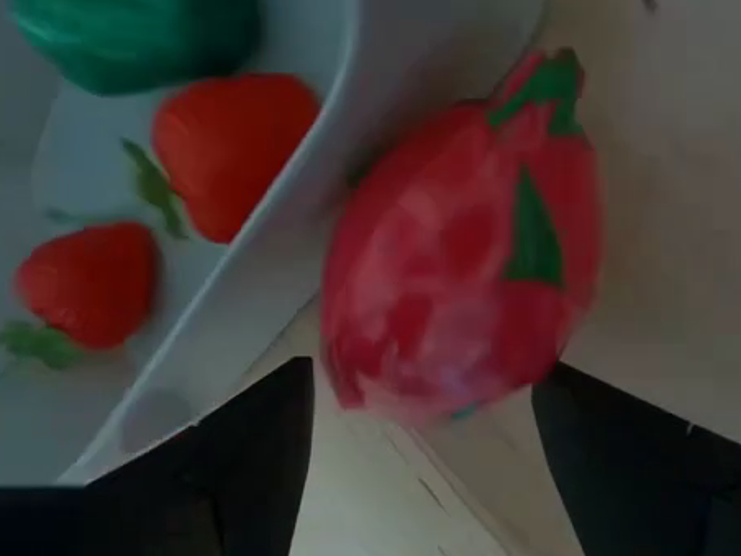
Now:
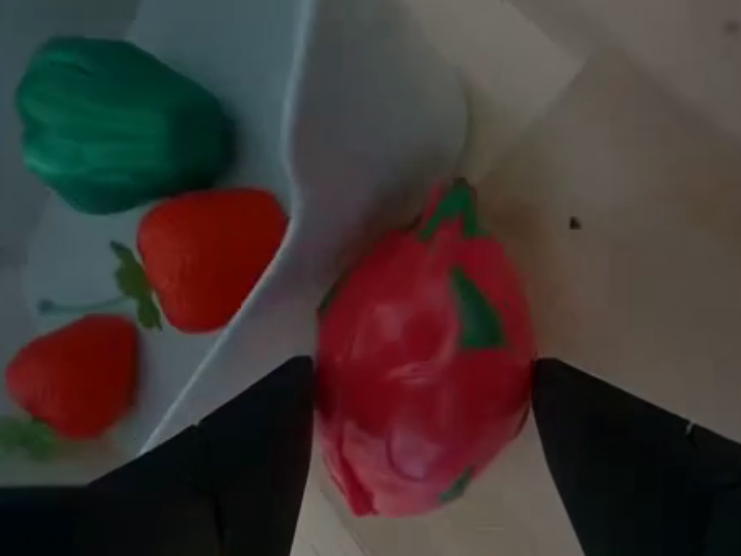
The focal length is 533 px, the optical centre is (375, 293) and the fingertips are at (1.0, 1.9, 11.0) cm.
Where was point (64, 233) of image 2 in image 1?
[68, 129]
